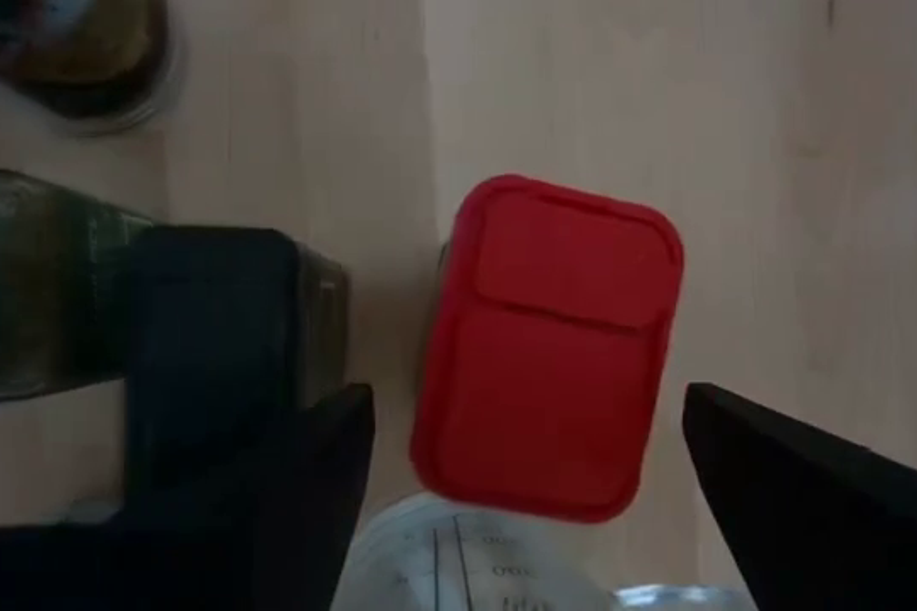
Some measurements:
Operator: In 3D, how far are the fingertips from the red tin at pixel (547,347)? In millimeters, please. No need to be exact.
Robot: The gap between the jaw tips and the red tin at pixel (547,347) is about 13 mm.
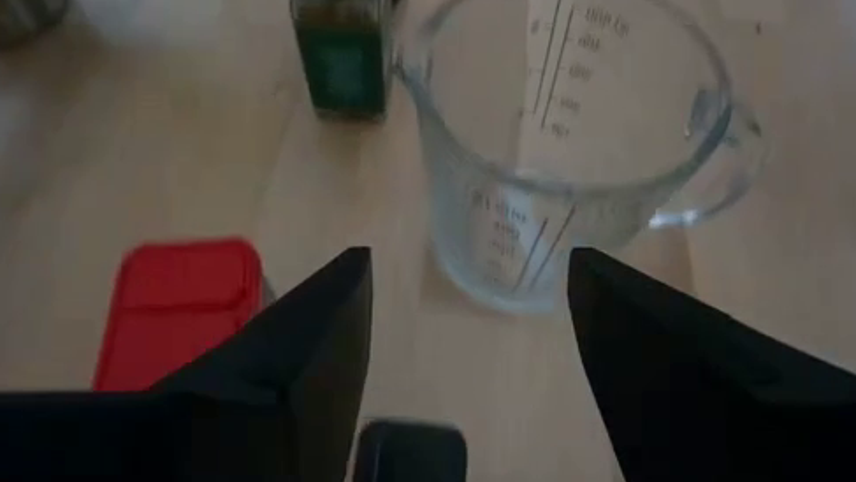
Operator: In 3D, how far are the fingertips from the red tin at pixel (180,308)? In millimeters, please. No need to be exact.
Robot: The gap between the jaw tips and the red tin at pixel (180,308) is about 113 mm.
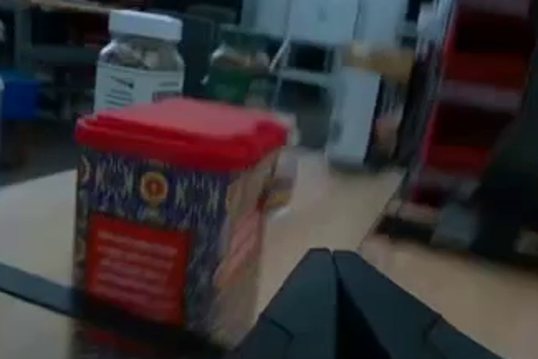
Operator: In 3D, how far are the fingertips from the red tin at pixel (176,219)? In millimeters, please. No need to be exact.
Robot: The gap between the jaw tips and the red tin at pixel (176,219) is about 50 mm.
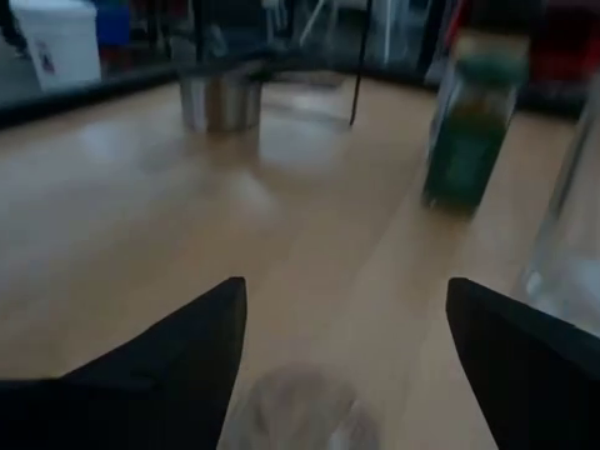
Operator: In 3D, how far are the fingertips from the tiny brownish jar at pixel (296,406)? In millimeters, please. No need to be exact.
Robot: The gap between the jaw tips and the tiny brownish jar at pixel (296,406) is about 76 mm.
